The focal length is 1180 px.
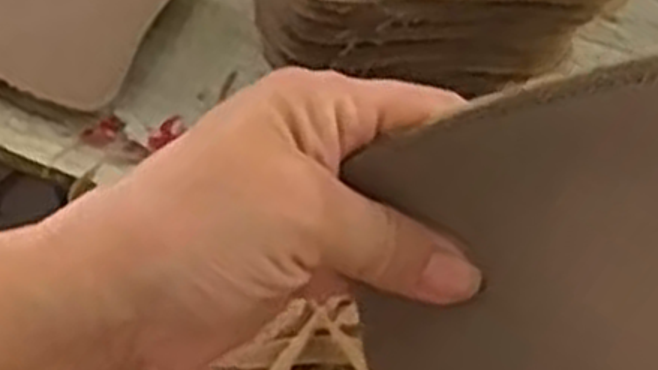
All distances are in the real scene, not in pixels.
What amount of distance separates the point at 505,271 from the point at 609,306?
2.9cm

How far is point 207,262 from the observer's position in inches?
11.35

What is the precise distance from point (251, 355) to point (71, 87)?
154mm

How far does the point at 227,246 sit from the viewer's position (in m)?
0.287

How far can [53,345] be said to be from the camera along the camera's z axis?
0.976ft

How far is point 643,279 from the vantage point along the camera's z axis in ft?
0.953

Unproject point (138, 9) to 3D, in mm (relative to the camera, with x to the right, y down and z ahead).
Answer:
(-83, -77, 511)

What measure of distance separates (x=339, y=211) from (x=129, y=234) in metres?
0.053

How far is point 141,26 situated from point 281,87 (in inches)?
8.34

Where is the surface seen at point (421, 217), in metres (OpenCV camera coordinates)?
(0.025, 0.009, 0.322)

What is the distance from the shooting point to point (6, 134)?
1.631 ft

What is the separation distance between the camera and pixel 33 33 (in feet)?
1.661

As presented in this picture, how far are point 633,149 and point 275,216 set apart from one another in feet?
0.286

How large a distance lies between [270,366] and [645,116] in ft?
0.580

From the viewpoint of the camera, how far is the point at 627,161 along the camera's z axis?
288 millimetres

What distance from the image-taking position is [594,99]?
0.289 m

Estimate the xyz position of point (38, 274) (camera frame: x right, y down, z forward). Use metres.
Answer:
(-0.072, 0.022, 0.291)

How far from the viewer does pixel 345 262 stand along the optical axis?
30.8 centimetres
